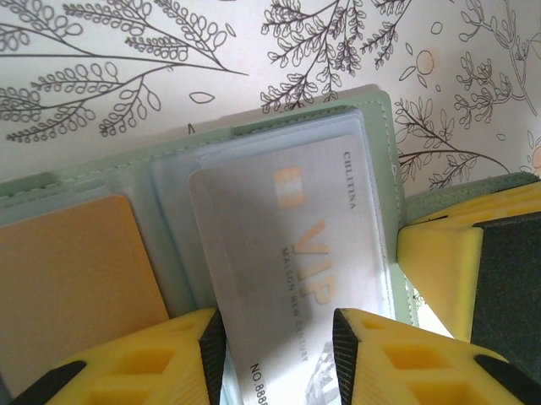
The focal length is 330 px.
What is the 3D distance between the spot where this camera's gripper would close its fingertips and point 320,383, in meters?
0.031

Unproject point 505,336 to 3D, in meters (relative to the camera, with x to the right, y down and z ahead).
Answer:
(0.061, 0.035, 0.086)

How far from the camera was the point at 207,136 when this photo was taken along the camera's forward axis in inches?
3.57

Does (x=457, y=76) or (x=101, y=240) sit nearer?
(x=101, y=240)

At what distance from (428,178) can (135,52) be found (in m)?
0.112

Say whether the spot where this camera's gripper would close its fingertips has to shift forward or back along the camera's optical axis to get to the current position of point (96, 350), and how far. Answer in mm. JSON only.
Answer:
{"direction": "back", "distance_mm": 27}

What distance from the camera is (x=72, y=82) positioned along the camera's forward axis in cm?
7.5

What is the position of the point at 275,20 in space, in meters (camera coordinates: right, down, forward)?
(0.000, -0.053, 0.094)

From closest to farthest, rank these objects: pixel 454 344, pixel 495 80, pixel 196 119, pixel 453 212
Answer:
pixel 454 344
pixel 196 119
pixel 453 212
pixel 495 80

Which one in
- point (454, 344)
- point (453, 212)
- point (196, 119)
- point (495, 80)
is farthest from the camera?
point (495, 80)

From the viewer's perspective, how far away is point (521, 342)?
8.5 cm

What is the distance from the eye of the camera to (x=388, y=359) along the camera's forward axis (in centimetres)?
6.3

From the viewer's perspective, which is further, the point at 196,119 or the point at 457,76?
the point at 457,76

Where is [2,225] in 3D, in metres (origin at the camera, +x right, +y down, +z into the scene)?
(-0.056, 0.005, 0.067)

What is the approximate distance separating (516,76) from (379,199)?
0.324 ft

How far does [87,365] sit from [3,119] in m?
0.055

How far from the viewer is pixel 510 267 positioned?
0.272 feet

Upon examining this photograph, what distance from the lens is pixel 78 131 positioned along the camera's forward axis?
3.04 inches

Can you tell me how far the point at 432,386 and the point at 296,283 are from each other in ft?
0.153

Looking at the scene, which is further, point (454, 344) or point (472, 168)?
point (472, 168)

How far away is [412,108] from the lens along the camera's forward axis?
123mm

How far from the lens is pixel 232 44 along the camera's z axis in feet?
0.296

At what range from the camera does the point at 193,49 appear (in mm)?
86

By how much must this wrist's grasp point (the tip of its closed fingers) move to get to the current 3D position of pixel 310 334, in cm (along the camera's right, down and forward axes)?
(1.0, 0.7, 0.8)

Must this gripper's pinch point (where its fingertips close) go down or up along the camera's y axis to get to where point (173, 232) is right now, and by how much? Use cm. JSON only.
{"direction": "up", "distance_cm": 2.7}

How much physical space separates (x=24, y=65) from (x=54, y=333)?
2.36 inches

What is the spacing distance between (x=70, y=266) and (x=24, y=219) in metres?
0.014
